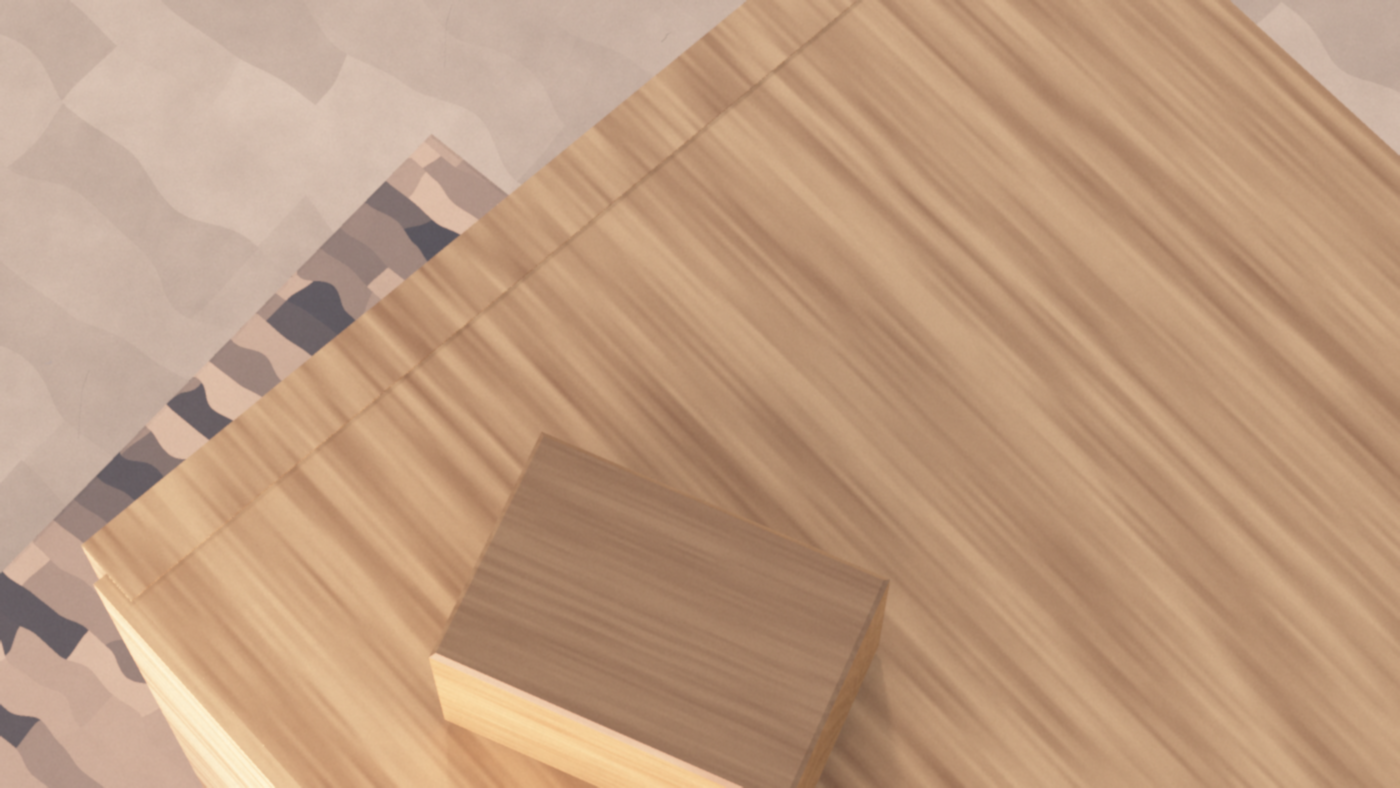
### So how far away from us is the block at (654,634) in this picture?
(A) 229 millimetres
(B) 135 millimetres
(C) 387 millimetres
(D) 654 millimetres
D

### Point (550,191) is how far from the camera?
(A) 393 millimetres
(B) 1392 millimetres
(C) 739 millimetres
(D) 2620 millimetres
C

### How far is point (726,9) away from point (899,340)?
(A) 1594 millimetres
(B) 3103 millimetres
A

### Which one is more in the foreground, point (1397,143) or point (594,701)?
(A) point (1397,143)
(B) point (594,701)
B

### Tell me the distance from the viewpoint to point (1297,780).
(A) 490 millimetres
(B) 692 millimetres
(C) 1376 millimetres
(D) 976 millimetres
B

